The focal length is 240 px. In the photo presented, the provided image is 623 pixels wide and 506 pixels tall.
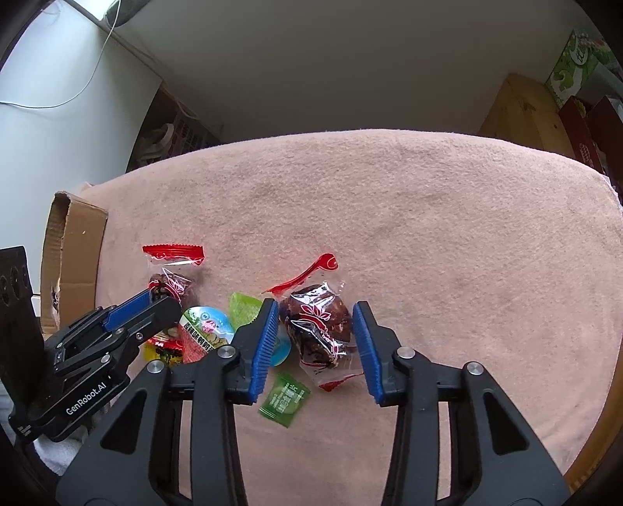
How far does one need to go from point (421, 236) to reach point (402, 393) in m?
0.095

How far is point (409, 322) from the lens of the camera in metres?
0.127

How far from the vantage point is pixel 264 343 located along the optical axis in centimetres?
8.9

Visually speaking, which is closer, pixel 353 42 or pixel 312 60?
pixel 353 42

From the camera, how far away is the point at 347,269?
14.1 centimetres

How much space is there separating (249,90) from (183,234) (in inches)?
23.69

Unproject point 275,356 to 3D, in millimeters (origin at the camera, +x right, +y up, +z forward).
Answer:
(-21, -63, 126)

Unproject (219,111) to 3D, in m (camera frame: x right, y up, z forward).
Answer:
(-0.311, 0.453, 0.670)

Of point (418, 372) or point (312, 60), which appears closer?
point (418, 372)

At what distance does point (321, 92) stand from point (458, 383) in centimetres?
71.5

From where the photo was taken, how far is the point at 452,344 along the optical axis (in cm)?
11.8

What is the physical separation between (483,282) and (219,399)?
145mm

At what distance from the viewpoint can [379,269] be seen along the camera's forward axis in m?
0.136

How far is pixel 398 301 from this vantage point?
5.15 inches

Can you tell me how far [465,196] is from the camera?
0.417ft

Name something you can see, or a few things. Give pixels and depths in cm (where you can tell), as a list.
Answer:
- small green sachet (285, 394): 13.5 cm
- cardboard box (72, 253)
- round blue-rimmed cup (206, 331): 14.3 cm

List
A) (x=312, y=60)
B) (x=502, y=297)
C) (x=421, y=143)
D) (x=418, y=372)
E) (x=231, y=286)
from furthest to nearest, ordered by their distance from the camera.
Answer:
(x=312, y=60)
(x=231, y=286)
(x=421, y=143)
(x=502, y=297)
(x=418, y=372)

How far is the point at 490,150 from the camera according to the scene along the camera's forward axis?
0.409 ft
